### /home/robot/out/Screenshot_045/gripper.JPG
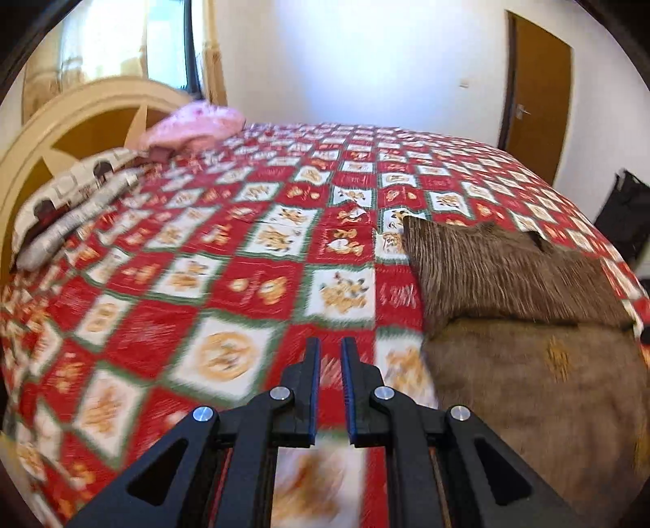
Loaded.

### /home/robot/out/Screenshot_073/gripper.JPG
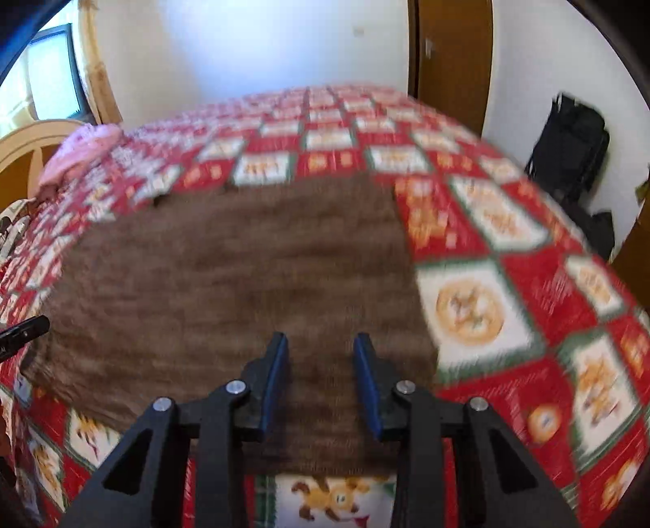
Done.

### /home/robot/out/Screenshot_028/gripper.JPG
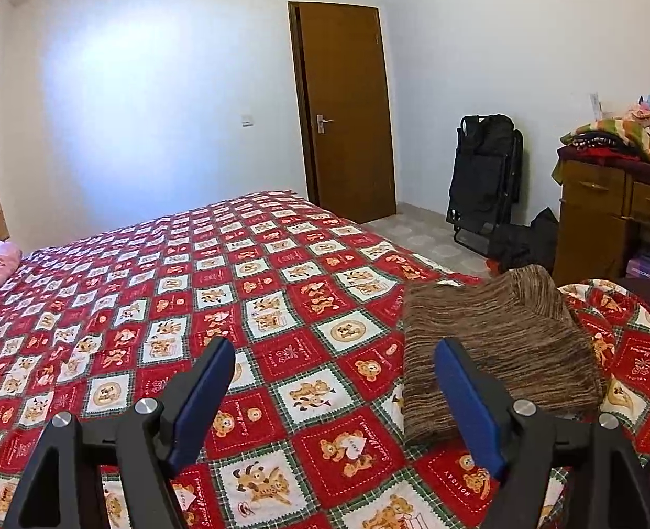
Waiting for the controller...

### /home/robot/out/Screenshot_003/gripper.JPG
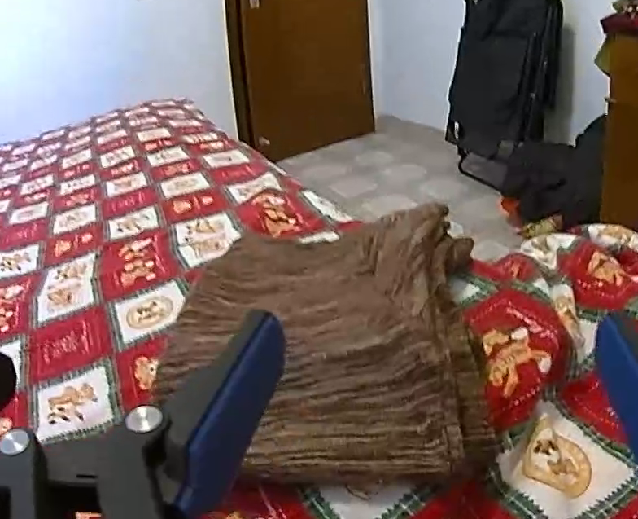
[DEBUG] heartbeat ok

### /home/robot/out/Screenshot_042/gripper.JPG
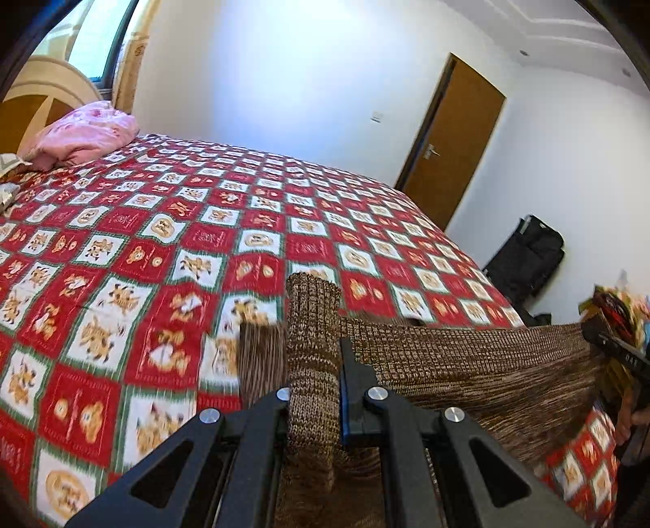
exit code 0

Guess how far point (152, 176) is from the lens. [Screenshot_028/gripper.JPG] 2.069 m from the camera.
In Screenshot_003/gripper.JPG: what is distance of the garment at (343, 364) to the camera It's about 0.271 m away.
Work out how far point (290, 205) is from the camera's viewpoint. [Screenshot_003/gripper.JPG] Around 0.665 m.
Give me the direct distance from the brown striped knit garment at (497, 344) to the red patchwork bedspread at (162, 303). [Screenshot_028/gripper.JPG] Straight line: 0.612 m.
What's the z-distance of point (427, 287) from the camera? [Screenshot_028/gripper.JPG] Looks like 0.445 m.
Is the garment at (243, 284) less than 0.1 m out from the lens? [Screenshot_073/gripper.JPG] no
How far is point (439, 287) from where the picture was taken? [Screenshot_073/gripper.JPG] Close to 0.169 m.
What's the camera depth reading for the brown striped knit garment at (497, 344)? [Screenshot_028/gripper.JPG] Roughly 0.294 m from the viewpoint.
